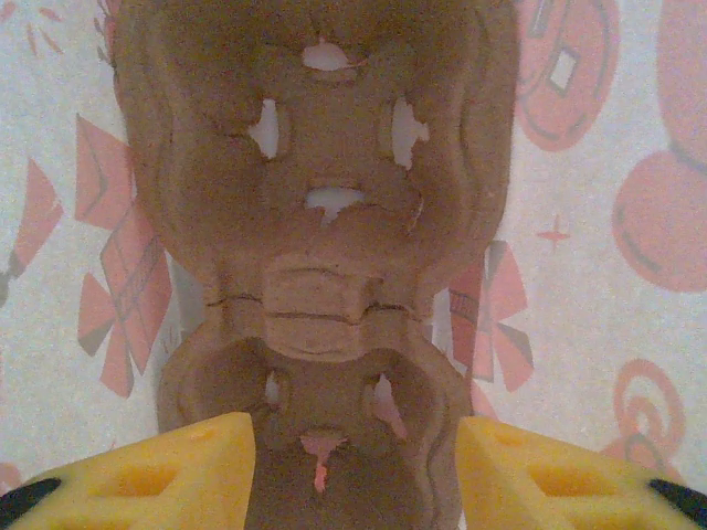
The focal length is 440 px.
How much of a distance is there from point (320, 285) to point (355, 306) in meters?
0.012

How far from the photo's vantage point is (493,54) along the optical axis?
0.379 feet

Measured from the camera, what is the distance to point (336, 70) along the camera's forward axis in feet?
0.517

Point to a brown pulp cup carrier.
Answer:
(333, 221)

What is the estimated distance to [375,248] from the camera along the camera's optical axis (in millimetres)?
140

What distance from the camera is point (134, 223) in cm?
12.6

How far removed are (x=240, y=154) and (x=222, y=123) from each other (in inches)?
0.53

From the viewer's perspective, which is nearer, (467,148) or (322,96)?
(467,148)

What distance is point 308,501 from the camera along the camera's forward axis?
177 millimetres

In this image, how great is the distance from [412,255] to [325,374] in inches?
3.30

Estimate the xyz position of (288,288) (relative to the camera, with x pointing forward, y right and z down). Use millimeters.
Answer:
(133, -20, 6)

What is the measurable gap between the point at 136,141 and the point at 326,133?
0.069 metres

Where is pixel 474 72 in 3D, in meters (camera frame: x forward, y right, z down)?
(0.119, 0.033, -0.054)

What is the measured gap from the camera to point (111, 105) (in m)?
0.112

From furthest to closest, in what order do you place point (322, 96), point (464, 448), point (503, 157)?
point (322, 96) > point (503, 157) > point (464, 448)

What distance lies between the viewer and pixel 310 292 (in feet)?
0.436

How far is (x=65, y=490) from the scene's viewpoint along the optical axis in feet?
0.201

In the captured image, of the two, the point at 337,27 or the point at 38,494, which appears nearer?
the point at 38,494
